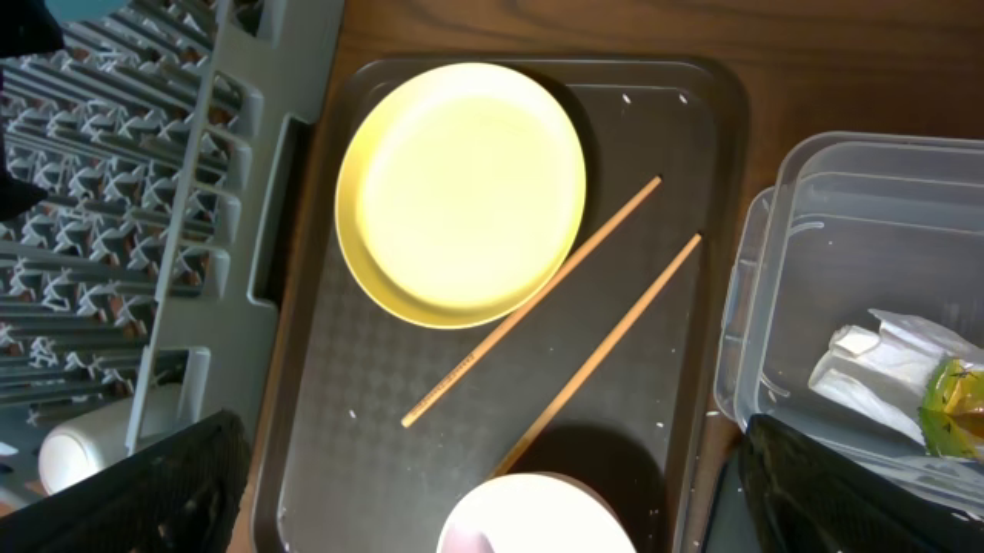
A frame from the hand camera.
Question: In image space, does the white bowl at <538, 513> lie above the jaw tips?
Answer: No.

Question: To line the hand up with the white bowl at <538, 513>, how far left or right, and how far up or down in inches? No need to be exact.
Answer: Right by 1 inch; down by 8 inches.

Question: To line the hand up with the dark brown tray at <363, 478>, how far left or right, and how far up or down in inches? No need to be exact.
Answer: Left by 4 inches; down by 9 inches.

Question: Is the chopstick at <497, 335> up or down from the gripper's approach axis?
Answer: The gripper should go down.

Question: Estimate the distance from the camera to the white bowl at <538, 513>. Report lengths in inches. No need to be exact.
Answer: 12 inches.

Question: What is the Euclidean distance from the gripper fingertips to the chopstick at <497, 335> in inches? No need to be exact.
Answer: 10 inches.

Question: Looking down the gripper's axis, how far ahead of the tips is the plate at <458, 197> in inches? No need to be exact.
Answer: 11 inches.

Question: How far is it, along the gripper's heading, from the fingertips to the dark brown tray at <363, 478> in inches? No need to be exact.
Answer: 8 inches.

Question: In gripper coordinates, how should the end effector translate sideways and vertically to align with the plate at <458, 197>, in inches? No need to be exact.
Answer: The gripper should go 1 inch to the left and 1 inch down.

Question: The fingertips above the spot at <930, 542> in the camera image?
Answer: Yes.

